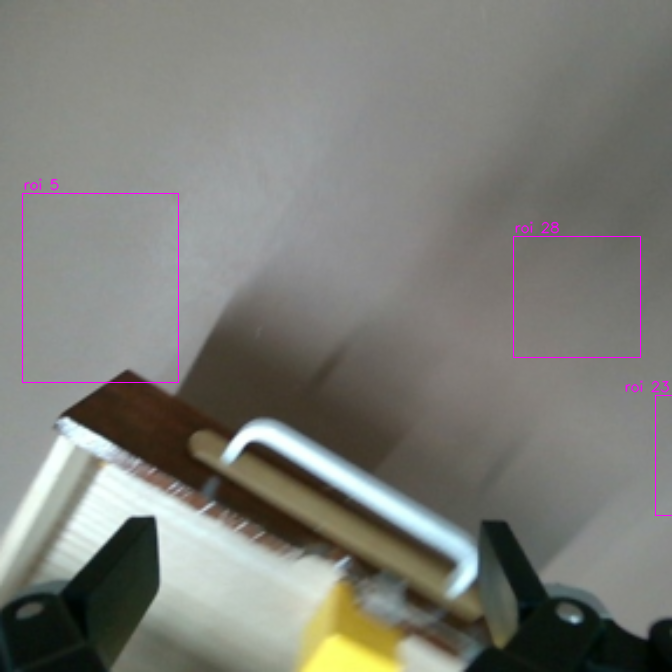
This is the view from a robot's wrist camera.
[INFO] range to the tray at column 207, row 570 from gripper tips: 24.4 centimeters
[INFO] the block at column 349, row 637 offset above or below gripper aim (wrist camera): down 13.4 centimeters
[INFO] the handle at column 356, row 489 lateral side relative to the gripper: right
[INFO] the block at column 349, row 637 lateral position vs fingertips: right 0.6 centimeters
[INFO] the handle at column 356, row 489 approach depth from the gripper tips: 13.6 centimeters
